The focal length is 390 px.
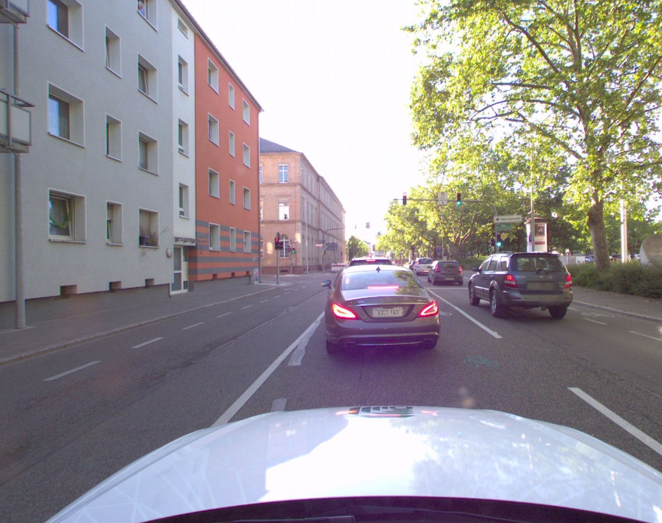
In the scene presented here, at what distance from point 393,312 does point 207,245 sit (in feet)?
52.6

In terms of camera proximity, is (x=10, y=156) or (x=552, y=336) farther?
(x=10, y=156)

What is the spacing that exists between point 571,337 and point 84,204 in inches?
518

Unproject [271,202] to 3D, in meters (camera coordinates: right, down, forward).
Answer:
(-6.53, -6.62, 45.75)

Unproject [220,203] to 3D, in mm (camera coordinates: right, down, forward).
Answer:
(-5787, -3086, 21862)

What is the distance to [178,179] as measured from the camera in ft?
57.9

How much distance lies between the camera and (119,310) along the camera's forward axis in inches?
517

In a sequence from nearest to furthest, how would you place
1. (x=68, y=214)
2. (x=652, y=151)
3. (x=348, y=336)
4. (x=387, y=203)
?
1. (x=348, y=336)
2. (x=68, y=214)
3. (x=652, y=151)
4. (x=387, y=203)

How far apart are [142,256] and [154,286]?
5.04 feet

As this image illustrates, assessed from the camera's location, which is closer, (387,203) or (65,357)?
(65,357)

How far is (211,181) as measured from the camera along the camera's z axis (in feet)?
71.2

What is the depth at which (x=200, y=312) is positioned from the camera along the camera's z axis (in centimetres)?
1332

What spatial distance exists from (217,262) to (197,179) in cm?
435

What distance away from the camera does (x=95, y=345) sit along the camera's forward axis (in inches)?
337

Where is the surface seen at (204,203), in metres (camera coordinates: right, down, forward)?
(-6.02, -2.83, 20.00)

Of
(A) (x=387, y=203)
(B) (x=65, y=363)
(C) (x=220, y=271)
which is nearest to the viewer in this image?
(B) (x=65, y=363)

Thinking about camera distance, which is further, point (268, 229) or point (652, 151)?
point (268, 229)

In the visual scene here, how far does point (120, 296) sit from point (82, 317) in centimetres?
228

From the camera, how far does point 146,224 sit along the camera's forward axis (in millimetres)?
15852

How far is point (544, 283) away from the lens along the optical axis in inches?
350

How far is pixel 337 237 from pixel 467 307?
65.2 metres

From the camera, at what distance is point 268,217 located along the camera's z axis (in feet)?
150

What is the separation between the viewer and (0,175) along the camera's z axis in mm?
9793
